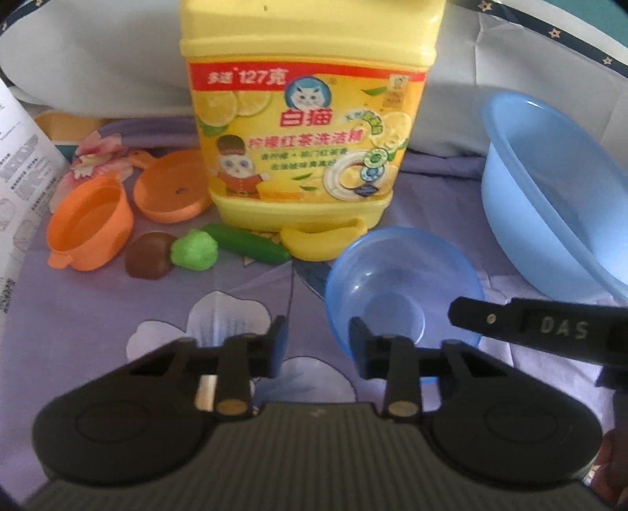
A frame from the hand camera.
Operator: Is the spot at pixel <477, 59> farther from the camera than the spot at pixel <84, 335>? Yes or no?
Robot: yes
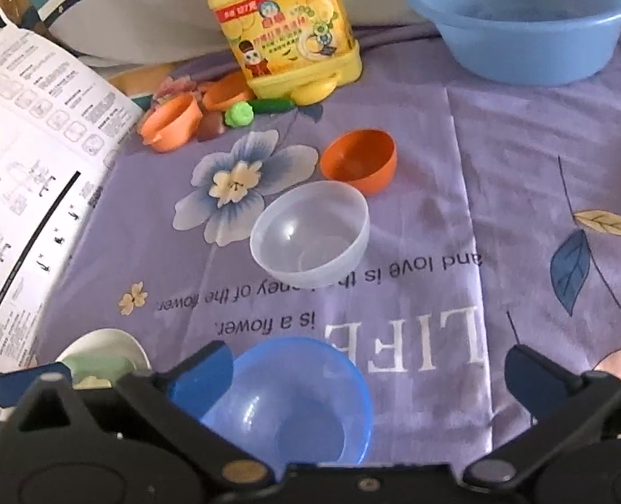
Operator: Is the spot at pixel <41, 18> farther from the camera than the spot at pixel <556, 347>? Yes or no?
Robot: yes
